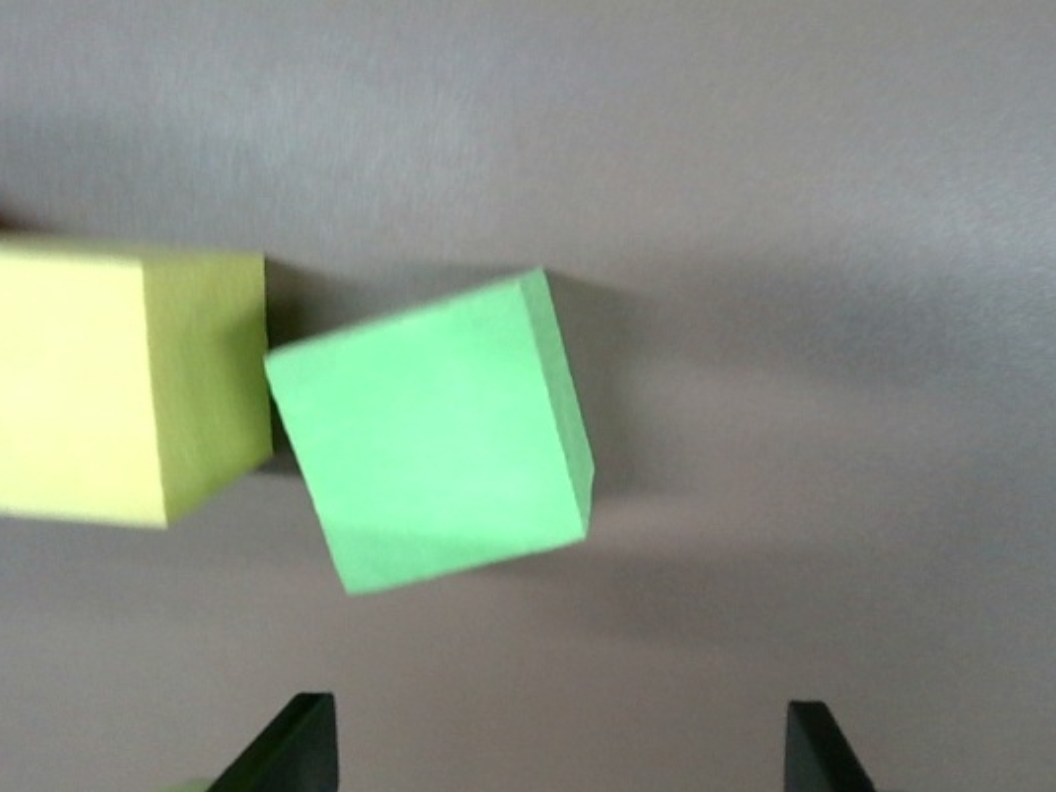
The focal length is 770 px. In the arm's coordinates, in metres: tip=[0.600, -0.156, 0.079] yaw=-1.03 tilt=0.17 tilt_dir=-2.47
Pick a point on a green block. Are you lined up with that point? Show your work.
Green block: at (431, 417)
Going straight down, the gripper lands at: (571, 577)
Gap right in the picture ≈ -0.028 m
Gap up in the picture ≈ 0.066 m
Picture right, in the arm's axes = (cos(yaw), sin(yaw)) = (cos(-1.03), sin(-1.03)) = (0.515, -0.857)
Picture up, in the arm's axes = (-sin(yaw), cos(yaw)) = (0.857, 0.515)
Move = gap right × picture right + gap up × picture up = -0.028 × (0.515, -0.857) + 0.066 × (0.857, 0.515) = (0.042, 0.058) m
New position = tip + move = (0.600, -0.156) + (0.042, 0.058) = (0.642, -0.098) m
Distance to move = √(0.042² + 0.058²) = 0.072 m
Lined up (within 0.02 m)? 0.072 ≥ 0.02, so no
